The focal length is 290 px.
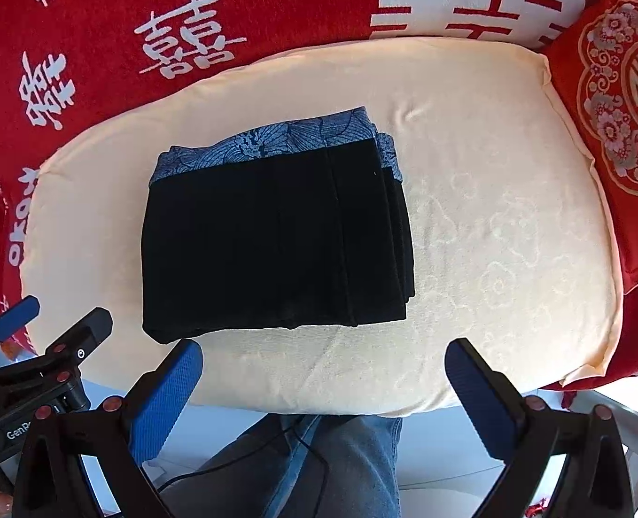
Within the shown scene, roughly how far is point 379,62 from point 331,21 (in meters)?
0.090

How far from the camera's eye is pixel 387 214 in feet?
0.732

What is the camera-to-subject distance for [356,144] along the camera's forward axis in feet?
0.749

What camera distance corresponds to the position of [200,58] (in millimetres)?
328

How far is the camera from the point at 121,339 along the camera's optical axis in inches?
12.78

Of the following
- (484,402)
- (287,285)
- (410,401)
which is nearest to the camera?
(484,402)

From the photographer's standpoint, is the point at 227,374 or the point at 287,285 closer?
the point at 287,285

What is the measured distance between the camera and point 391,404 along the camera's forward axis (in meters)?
0.299

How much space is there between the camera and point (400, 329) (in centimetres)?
28.3

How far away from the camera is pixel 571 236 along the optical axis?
0.857 ft

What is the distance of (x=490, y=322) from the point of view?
0.888 ft

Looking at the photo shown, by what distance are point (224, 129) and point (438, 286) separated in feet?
1.043

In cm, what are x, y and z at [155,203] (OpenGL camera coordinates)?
(-14.5, 4.9, -22.4)

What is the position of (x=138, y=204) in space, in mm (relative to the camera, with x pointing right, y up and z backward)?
(-249, 75, -337)

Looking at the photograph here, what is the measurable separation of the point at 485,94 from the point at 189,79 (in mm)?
443

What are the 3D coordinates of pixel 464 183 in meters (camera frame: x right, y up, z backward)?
(0.163, 0.084, -0.288)

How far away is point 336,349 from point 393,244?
5.23 inches

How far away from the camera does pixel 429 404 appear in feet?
0.963

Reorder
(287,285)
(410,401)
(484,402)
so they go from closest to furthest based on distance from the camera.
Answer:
1. (484,402)
2. (287,285)
3. (410,401)

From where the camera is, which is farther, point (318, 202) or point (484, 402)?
point (318, 202)

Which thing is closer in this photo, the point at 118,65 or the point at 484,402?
the point at 484,402

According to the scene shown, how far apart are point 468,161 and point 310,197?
0.202 metres

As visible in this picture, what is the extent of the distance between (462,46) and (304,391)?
20.63 inches
